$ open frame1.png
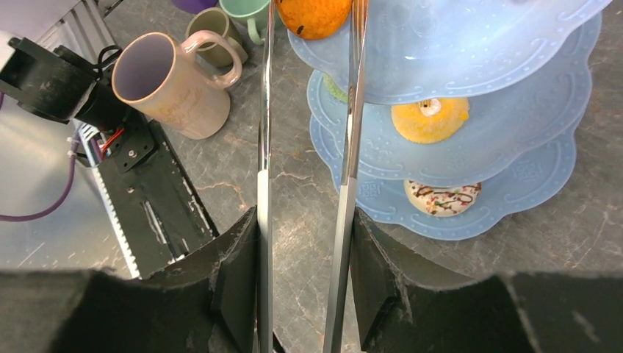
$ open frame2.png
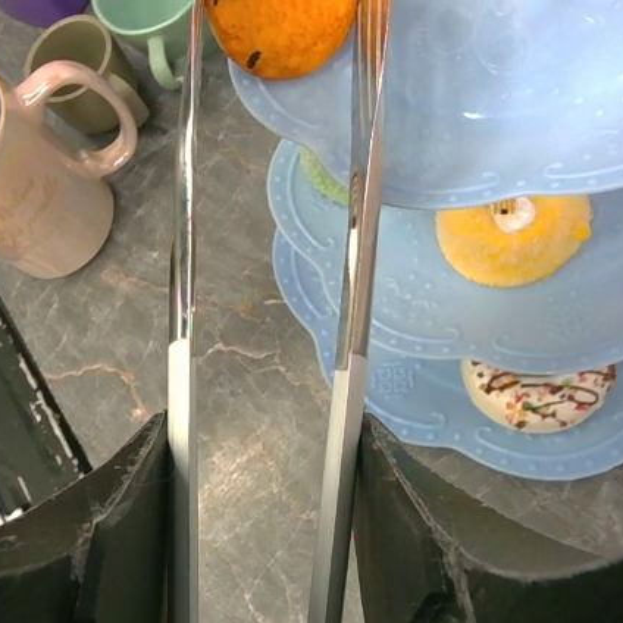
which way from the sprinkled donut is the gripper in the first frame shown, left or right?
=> left
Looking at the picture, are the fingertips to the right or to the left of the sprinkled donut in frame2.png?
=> left
